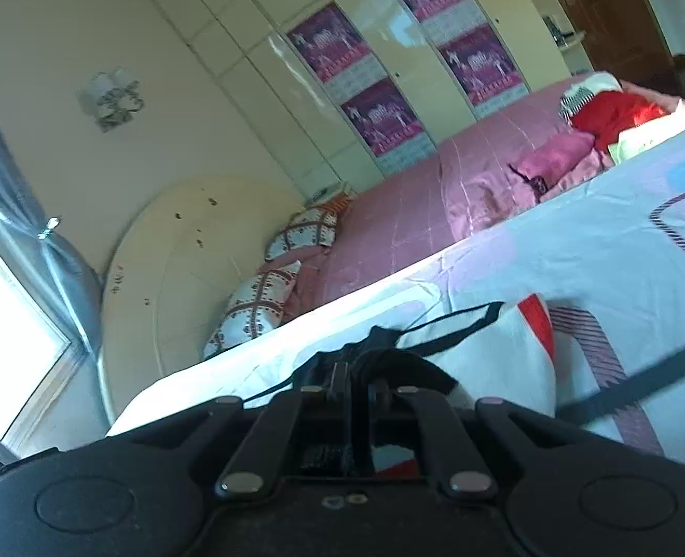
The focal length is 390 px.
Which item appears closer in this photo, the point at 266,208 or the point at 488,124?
the point at 488,124

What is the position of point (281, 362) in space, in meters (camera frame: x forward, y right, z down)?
(0.564, -0.091, 0.125)

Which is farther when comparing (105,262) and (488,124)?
(488,124)

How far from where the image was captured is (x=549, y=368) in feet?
0.853

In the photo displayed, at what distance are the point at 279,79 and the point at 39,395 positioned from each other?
7.850ft

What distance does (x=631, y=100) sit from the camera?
921 mm

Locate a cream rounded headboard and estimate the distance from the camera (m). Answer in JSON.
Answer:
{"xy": [171, 239], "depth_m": 1.625}

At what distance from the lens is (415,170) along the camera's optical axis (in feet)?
6.607

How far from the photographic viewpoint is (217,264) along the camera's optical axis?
1813mm

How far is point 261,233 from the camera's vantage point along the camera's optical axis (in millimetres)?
2210

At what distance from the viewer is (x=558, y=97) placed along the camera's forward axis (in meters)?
1.435

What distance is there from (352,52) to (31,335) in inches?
94.91

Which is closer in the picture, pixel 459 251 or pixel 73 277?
pixel 459 251

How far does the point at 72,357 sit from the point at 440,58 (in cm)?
258.7

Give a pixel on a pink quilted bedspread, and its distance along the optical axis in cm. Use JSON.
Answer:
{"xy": [410, 198], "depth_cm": 170.0}

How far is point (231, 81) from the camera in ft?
8.213

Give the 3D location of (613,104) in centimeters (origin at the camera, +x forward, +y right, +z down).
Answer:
(97.5, 90.0, -59.3)

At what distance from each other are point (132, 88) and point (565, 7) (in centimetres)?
306.6

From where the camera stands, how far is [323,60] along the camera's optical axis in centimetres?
234.2
